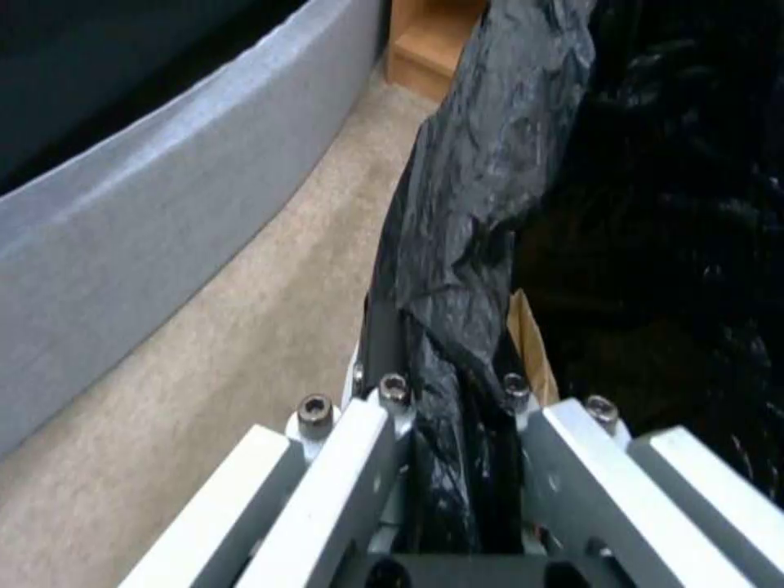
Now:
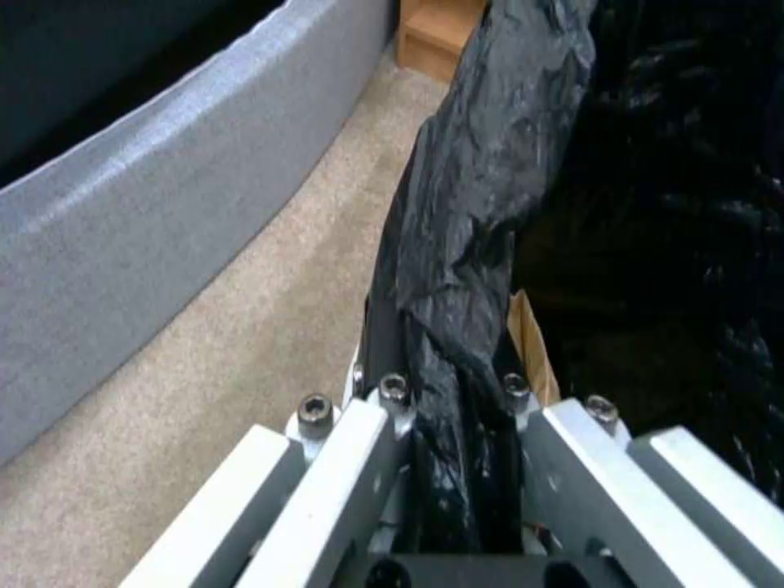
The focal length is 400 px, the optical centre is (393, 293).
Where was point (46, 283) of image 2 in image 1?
[67, 272]
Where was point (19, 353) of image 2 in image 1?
[37, 337]
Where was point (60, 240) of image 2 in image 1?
[81, 231]
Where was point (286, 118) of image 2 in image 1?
[286, 126]
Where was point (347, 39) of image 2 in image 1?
[342, 55]
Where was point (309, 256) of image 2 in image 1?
[306, 256]
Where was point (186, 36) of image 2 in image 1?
[199, 47]
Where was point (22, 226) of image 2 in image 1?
[50, 217]
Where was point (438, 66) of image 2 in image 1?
[424, 83]
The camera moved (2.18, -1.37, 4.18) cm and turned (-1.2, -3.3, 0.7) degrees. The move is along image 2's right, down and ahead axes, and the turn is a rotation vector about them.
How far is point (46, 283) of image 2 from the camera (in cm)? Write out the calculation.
In image 1: (67, 272)
Lens distortion: small
Corrected for the turn = (67, 272) rotated by (1.2, 3.3, -0.7) degrees = (103, 268)
Shift in x = 103 - 46 = 57 px
Pixels from centre = 103 - 393 = -290 px
Depth = (focal length * move right - pixels from centre * move ahead) / shift = (400 * 2.18 - (-290) * 4.18) / 57 = (872 - (-1212.2)) / 57 = 2084.2 / 57 = 36.6 cm
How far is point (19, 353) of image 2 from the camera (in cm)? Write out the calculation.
In image 1: (37, 337)
Lens distortion: small, but non-square pixels can throw off triangulation
Depth by eye ~ 36.8 cm
